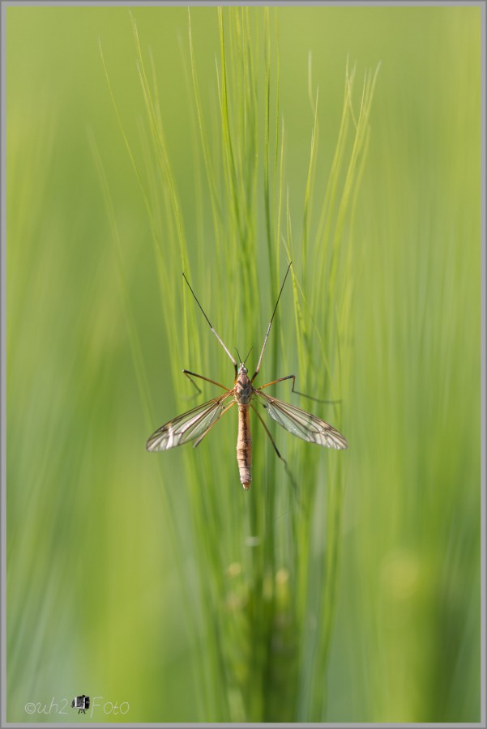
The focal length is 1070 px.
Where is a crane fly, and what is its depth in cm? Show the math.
Pixel: (245, 402)
Edge pixels: (152, 433), (345, 438)
Span in pixels = √((345 - 152)² + (438 - 433)²) = 193 px
Actual span ≈ 3.5 cm
Depth = focal length · actual span / span in pixels = 1070 · 3.5 / 193 = 19.4 cm
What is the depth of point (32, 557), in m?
0.202
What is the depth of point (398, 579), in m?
0.194
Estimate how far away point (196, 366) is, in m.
0.170
